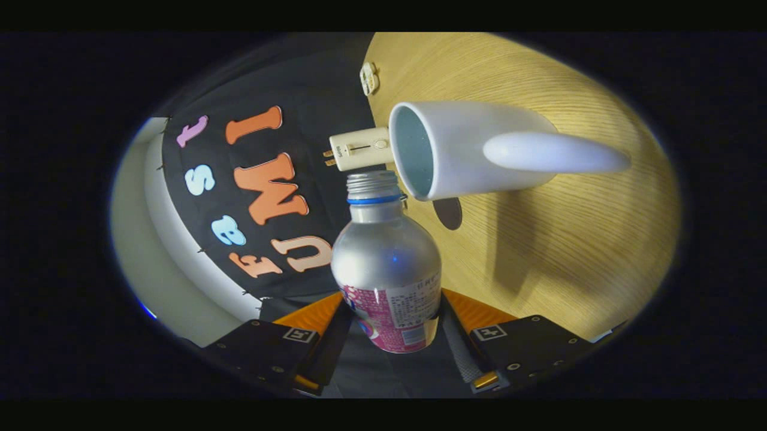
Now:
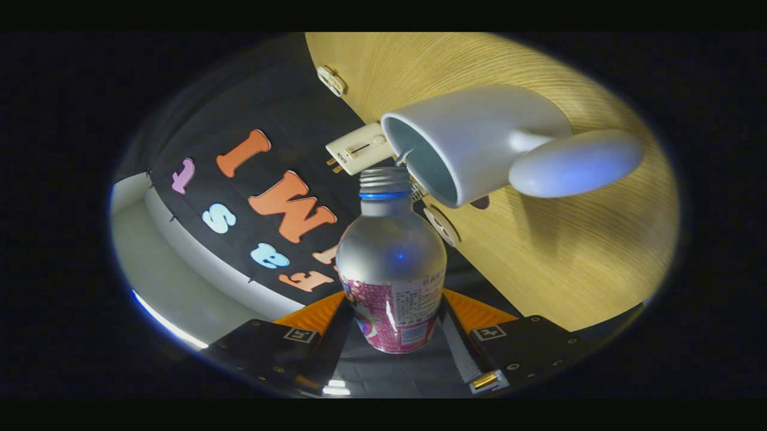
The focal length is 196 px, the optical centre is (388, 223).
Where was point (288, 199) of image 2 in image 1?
[271, 179]
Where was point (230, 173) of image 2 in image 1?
[231, 140]
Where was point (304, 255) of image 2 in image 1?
[263, 239]
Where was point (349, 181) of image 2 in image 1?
[336, 177]
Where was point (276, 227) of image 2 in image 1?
[247, 204]
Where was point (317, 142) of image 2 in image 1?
[324, 132]
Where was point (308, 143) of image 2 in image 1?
[315, 132]
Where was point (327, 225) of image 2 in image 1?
[297, 215]
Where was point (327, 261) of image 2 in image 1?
[283, 251]
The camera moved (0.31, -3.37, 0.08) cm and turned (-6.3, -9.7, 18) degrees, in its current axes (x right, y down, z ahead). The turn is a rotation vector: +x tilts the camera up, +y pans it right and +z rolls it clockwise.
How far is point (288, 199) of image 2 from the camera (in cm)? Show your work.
In image 1: (271, 179)
Lens distortion: too large to triangulate
Estimated depth ~ 83.7 cm
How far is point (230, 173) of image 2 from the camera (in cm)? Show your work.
In image 1: (231, 140)
Lens distortion: too large to triangulate
Estimated depth ~ 65.3 cm
